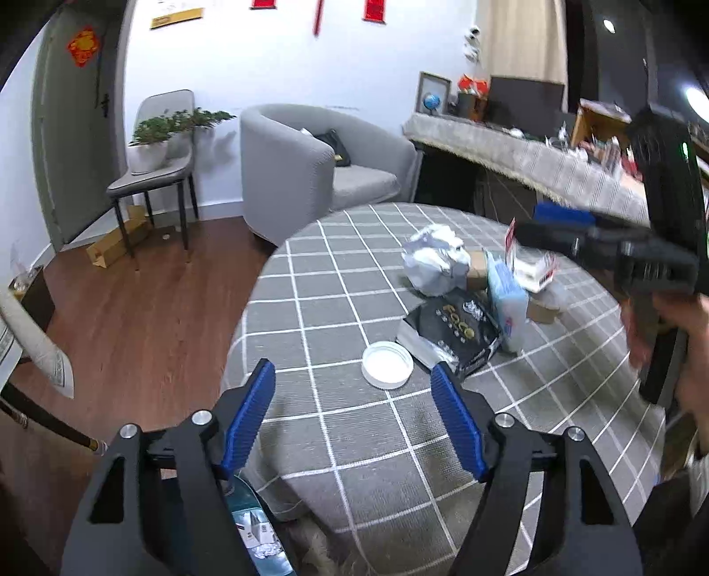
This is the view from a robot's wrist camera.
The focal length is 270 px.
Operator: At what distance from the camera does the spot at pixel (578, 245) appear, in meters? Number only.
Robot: 0.101
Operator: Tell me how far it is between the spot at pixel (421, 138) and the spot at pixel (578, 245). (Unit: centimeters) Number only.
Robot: 159.8
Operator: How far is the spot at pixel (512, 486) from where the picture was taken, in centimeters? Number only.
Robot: 4.3
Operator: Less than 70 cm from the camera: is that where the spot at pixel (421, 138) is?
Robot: Nope
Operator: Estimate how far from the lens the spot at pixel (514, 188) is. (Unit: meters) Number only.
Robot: 1.289
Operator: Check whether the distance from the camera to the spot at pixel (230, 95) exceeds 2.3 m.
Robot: Nope
